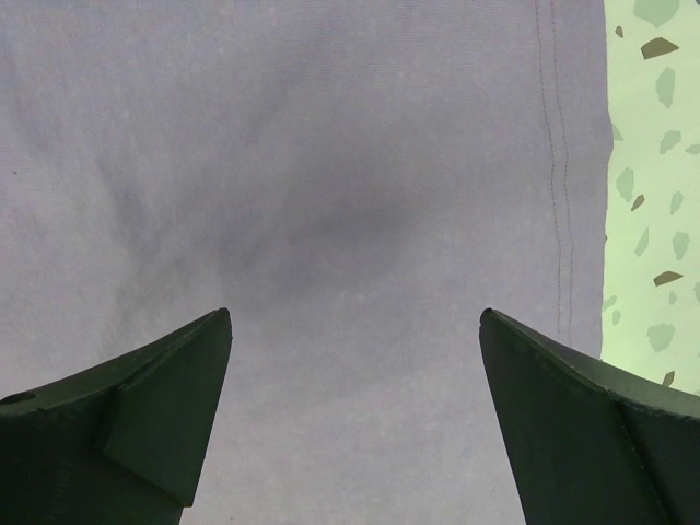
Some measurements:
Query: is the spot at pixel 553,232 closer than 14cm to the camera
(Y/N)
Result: N
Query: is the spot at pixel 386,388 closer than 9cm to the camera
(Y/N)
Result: N
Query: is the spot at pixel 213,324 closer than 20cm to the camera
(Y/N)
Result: Y
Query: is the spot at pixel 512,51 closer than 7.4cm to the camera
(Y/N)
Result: N
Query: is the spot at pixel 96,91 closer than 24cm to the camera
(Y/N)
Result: Y
